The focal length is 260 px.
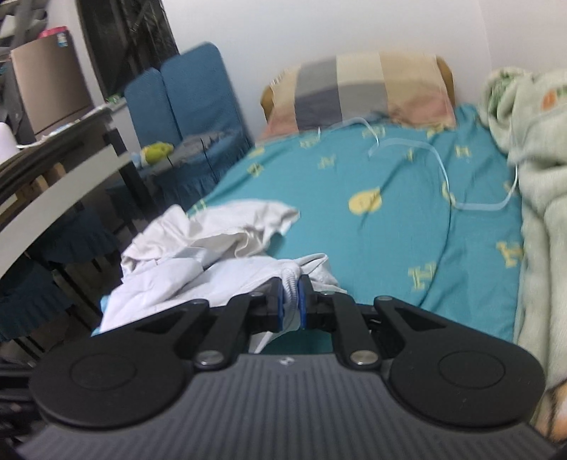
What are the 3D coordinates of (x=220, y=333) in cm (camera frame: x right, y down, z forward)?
(-1.9, 3.2, 6.8)

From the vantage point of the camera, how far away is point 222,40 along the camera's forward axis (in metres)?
1.102

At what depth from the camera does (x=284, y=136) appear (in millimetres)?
916

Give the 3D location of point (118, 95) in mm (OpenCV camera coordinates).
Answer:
(-1266, -930, 1497)

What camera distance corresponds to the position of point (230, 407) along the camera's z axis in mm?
40

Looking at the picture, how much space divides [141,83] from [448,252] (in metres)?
1.645

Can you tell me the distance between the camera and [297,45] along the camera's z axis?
103.3 centimetres

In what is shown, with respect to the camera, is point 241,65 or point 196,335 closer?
point 196,335

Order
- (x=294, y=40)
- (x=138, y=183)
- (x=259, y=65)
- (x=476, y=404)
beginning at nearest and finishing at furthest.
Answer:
(x=476, y=404), (x=138, y=183), (x=294, y=40), (x=259, y=65)

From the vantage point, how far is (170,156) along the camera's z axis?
1097 millimetres

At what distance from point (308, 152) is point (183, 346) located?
714 mm

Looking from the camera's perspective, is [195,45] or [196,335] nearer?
[196,335]

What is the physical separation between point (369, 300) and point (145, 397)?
291mm

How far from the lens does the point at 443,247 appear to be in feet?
1.049

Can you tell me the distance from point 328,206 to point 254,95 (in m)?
1.017

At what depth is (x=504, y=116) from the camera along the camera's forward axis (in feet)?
1.464

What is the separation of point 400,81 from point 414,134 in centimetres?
27.7

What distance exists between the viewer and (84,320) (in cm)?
96.3

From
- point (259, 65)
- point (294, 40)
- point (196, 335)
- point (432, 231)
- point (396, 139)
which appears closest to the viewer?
point (196, 335)

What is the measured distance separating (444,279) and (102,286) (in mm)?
1624

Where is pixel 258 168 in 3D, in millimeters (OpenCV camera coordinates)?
(-82, -142, 723)

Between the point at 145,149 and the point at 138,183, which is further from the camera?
the point at 145,149

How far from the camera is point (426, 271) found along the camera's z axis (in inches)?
11.59
